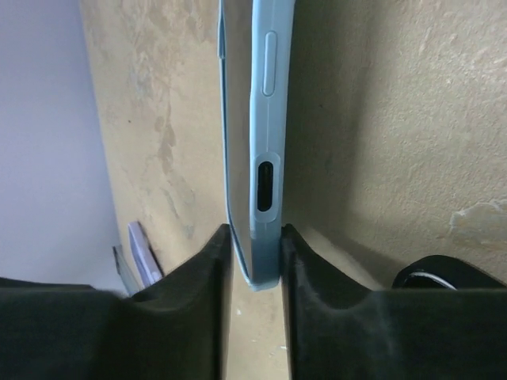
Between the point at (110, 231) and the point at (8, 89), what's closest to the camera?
the point at (8, 89)
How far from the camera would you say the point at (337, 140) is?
5.1 inches
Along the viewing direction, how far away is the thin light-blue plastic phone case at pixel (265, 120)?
4.4 inches
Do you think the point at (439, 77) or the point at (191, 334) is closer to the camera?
the point at (191, 334)
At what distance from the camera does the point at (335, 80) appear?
4.9 inches
